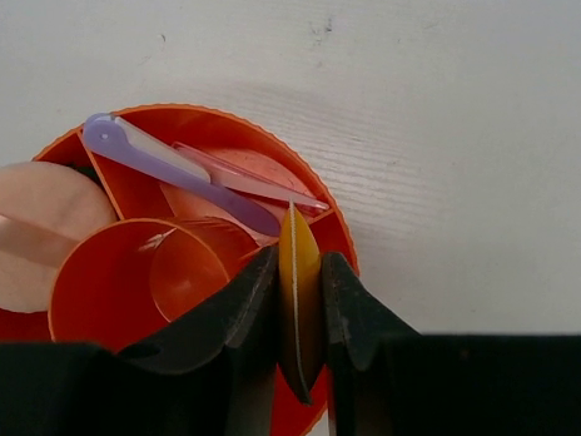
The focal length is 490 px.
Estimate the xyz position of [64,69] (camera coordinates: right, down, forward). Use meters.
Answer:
(-0.130, -0.085, 0.286)

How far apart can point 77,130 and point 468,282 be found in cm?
21.1

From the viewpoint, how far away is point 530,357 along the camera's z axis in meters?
0.033

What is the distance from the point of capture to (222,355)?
7.1cm

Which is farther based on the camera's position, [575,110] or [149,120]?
[575,110]

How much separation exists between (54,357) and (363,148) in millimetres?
252

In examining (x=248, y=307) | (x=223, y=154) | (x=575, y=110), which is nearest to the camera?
(x=248, y=307)

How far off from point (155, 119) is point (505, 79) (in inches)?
7.76

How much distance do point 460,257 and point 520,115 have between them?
88mm

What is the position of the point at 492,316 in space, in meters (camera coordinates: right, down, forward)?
(0.114, 0.055, 0.270)

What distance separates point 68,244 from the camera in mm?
190

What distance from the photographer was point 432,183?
0.895ft

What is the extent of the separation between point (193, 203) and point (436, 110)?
14.7 centimetres

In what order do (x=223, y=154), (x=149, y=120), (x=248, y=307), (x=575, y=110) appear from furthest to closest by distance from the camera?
1. (x=575, y=110)
2. (x=223, y=154)
3. (x=149, y=120)
4. (x=248, y=307)

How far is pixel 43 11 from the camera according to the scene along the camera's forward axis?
287mm

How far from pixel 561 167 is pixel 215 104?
20.1cm

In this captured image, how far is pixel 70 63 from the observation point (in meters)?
0.285

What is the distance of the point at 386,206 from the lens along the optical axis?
0.274 m

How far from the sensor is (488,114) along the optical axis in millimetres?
272

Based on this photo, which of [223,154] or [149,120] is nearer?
[149,120]

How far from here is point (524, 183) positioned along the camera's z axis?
0.270m

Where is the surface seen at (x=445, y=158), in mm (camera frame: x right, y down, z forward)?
(88, -34, 273)

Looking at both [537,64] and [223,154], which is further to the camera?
[537,64]
